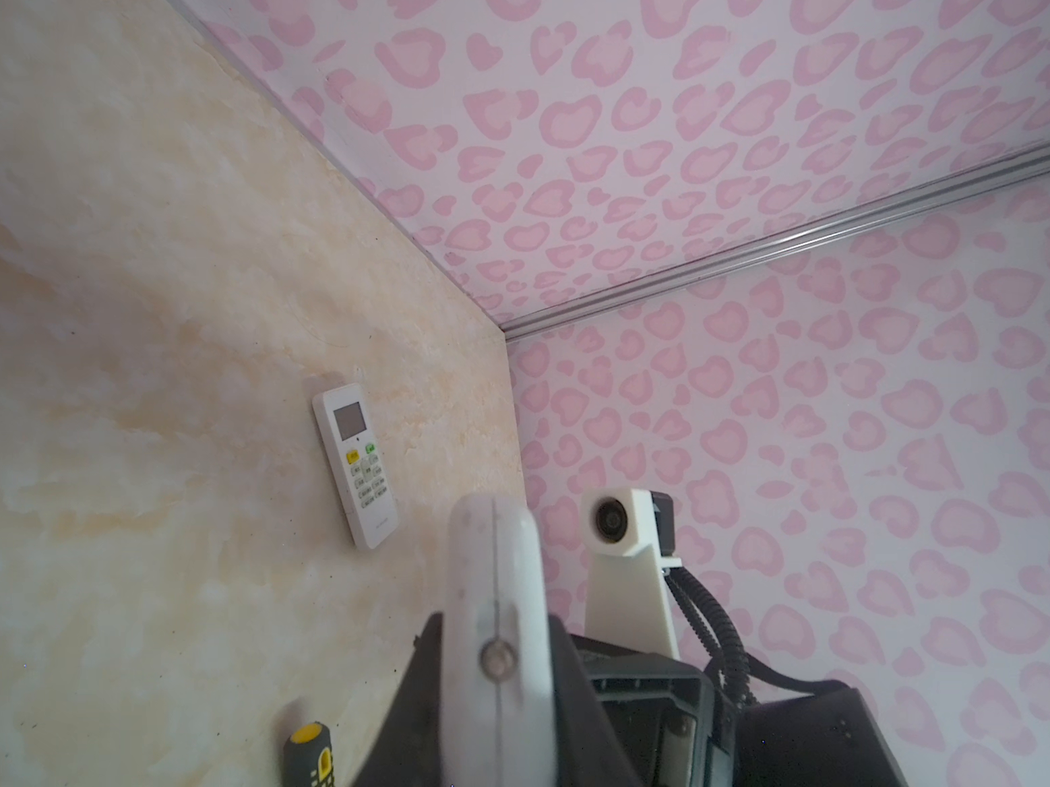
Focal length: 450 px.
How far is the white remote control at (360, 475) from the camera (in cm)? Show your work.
True size: about 13.0 cm
Endpoints: (334, 389), (381, 541)
Size in the image = sqrt((381 - 334)^2 + (541 - 389)^2) = 159 px
Distance from the camera = focal length * true size / size in the image = 450 * 13.0 / 159 = 36.8 cm
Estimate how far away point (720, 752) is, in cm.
17.1
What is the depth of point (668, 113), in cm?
54.0
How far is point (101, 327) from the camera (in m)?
0.246
